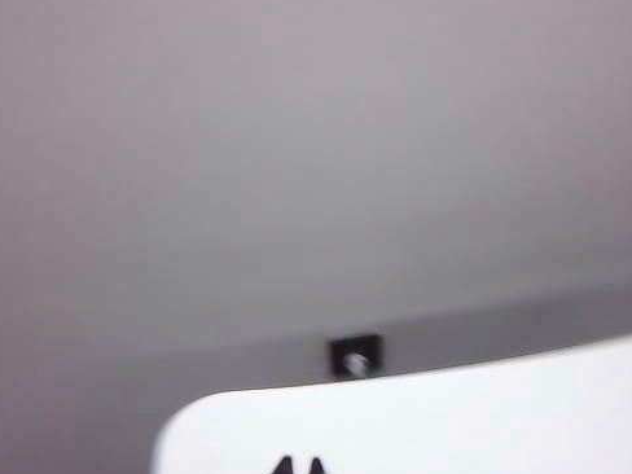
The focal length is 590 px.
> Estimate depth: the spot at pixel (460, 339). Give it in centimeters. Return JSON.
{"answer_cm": 100.0}
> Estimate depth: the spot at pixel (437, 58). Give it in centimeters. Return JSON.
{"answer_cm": 71.9}
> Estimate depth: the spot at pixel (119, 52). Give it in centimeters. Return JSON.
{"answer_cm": 68.1}
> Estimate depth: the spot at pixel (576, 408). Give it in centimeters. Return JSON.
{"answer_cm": 47.9}
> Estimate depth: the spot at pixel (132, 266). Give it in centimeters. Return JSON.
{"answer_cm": 83.9}
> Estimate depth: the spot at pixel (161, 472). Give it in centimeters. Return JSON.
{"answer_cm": 47.0}
